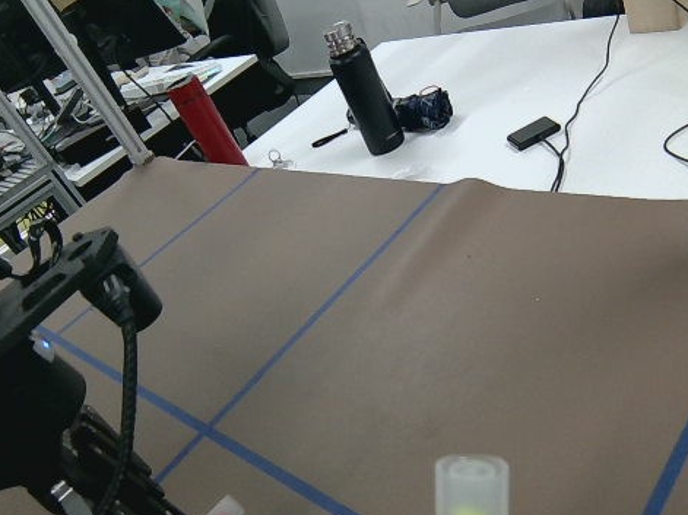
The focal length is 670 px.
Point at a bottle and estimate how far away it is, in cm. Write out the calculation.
Position in the image: (349, 56)
Endpoints: (334, 26), (391, 149)
Apparent span = √((391 − 334)² + (149 − 26)²) = 136 px
Physical span ≈ 22.8 cm
Distance = focal length × physical span ÷ apparent span = 670 × 22.8 ÷ 136 = 112.3 cm
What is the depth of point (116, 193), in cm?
127.7
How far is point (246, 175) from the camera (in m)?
1.10
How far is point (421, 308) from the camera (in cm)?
65.8
